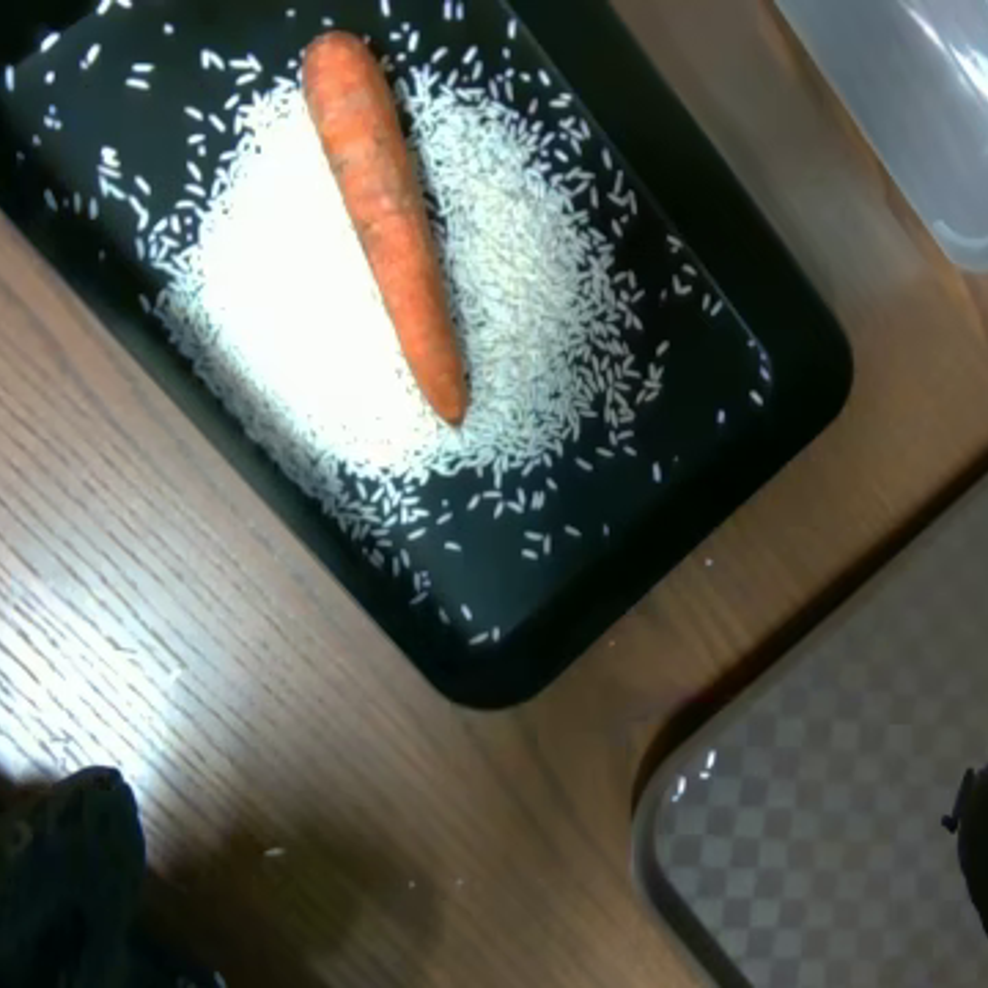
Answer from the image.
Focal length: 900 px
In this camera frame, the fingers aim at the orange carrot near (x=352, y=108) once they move up.
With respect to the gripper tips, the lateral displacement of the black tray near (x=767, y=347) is 8.5 centimetres right.
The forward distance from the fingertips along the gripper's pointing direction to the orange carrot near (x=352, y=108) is 23.4 centimetres.
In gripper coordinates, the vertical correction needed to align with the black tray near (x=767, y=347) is 2.7 centimetres down.
